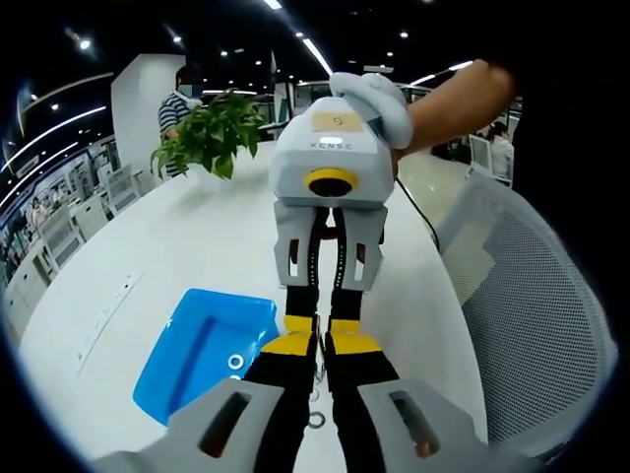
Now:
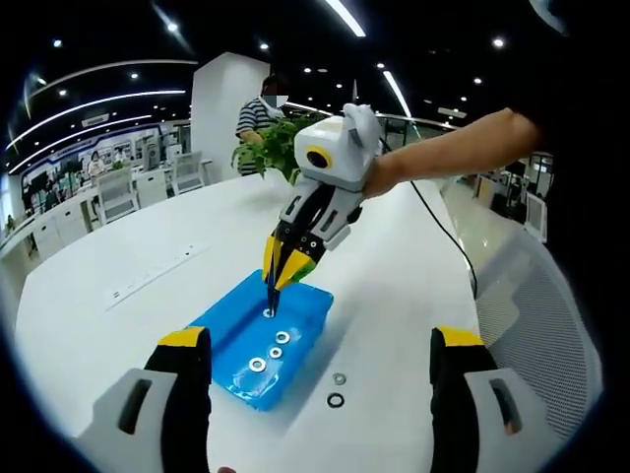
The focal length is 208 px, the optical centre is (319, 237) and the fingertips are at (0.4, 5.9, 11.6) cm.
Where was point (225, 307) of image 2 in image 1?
[172, 341]
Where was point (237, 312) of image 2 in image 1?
[185, 343]
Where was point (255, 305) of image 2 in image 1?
[200, 329]
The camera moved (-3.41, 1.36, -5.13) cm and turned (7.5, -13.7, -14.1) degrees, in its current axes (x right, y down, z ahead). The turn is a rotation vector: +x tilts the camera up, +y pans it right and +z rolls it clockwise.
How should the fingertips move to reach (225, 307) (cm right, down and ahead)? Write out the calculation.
In image 1: (172, 341)
Lens distortion: too large to triangulate
Estimated depth ≈ 23.7 cm
Right of the camera ≈ -12.0 cm
Down from the camera ≈ 9.0 cm
Offset = (right, down, depth) − fingertips = (-12.0, 9.0, 23.7) − (0.4, 5.9, 11.6) = (-12.4, 3.1, 12.1) cm
Between the fingers? no
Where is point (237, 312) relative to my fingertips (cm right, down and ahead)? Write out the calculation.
In image 1: (185, 343)
Lens distortion: too large to triangulate
Estimated depth ≈ 25.7 cm
Right of the camera ≈ -11.2 cm
Down from the camera ≈ 10.3 cm
Offset = (right, down, depth) − fingertips = (-11.2, 10.3, 25.7) − (0.4, 5.9, 11.6) = (-11.6, 4.4, 14.1) cm
Between the fingers? no
